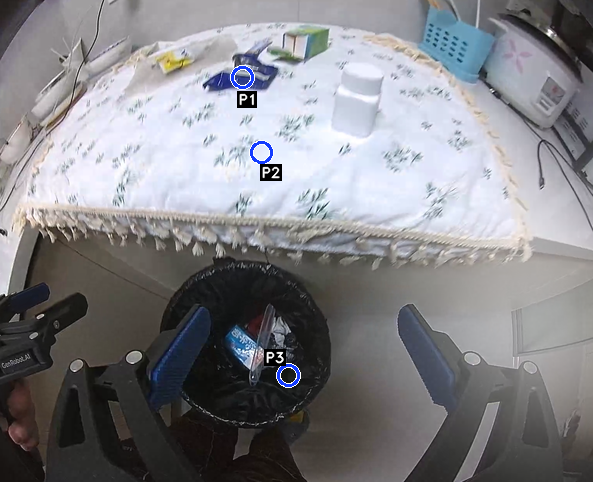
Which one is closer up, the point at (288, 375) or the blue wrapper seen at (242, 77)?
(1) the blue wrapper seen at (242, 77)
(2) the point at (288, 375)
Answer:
1
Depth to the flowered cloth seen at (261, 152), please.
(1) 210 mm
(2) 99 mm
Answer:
1
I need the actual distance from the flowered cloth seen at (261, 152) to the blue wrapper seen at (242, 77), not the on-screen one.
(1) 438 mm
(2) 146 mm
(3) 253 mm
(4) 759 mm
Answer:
2
